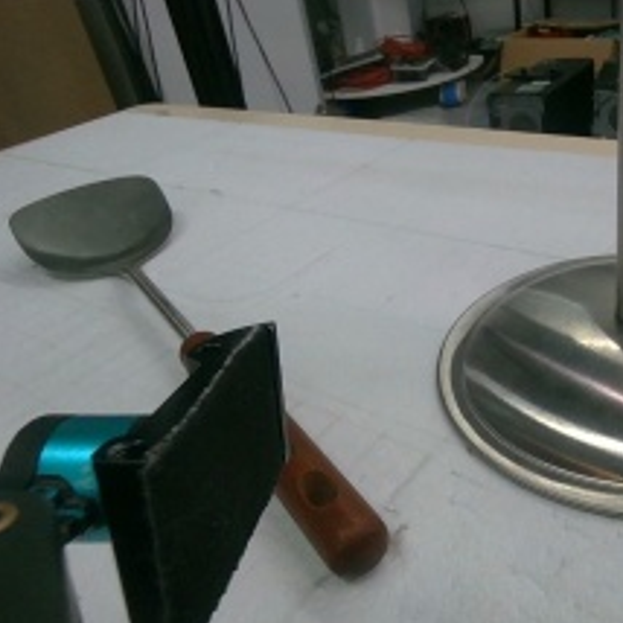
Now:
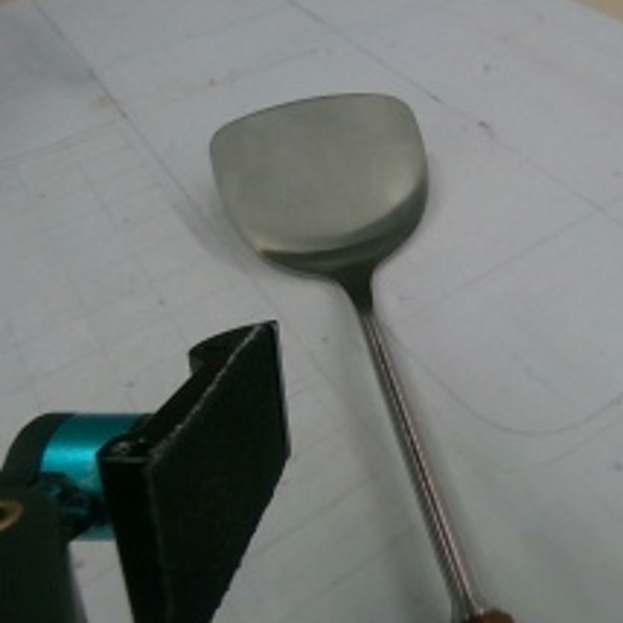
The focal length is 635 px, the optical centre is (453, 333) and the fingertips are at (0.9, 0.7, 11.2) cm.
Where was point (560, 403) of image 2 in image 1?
[263, 283]
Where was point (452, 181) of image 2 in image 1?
[192, 219]
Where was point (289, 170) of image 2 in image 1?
[71, 225]
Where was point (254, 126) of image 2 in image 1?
[43, 207]
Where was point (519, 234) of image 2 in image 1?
[237, 228]
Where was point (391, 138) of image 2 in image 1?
[144, 197]
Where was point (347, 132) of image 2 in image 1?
[112, 199]
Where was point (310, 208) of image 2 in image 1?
[90, 241]
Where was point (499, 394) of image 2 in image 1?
[226, 290]
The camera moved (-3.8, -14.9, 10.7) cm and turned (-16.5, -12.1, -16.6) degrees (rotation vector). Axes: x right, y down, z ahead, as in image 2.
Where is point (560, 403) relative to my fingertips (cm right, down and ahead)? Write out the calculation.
Same point in image 1: (263, 283)
Lens distortion: small
Without the rotation = (263, 283) rotated by (16.5, 12.1, 16.6) degrees = (443, 60)
Parallax in y = 60 - 403 = -343 px
Pixels from centre = 60 - 333 = -273 px
Depth = (focal length * move down - pixels from centre * move ahead) / parallax = (635 * (-14.9) - (-273) * 10.7) / (-343) = (-9461.5 - (-2921.1)) / (-343) = -6540.4 / (-343) = 19.1 cm
Right of the camera = (x - centre x) * depth / focal length = (560 - 453) * 19.1 / 635 = 3.2 cm
Down from the camera = (y - centre y) * depth / focal length = (403 - 333) * 19.1 / 635 = 2.1 cm
From the fingertips = (right, down, depth) - fingertips = (3.2, 2.1, 19.1) - (0.9, 0.7, 11.2) = (2.3, 1.4, 7.9) cm
Between the fingers? no
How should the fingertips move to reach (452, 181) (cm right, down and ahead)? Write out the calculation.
Same point in image 1: (192, 219)
Lens distortion: small
Without the rotation = (192, 219) rotated by (16.5, 12.1, 16.6) degrees = (389, -28)
Parallax in y = -28 - 181 = -209 px
Pixels from centre = -28 - 333 = -361 px
Depth = (focal length * move down - pixels from centre * move ahead) / parallax = (635 * (-14.9) - (-361) * 10.7) / (-209) = (-9461.5 - (-3862.7)) / (-209) = -5598.8 / (-209) = 26.8 cm
Right of the camera = (x - centre x) * depth / focal length = (452 - 453) * 26.8 / 635 = 0.0 cm
Down from the camera = (y - centre y) * depth / focal length = (181 - 333) * 26.8 / 635 = -6.4 cm
From the fingertips = (right, down, depth) - fingertips = (0.0, -6.4, 26.8) - (0.9, 0.7, 11.2) = (-0.9, -7.1, 15.6) cm
Between the fingers? no
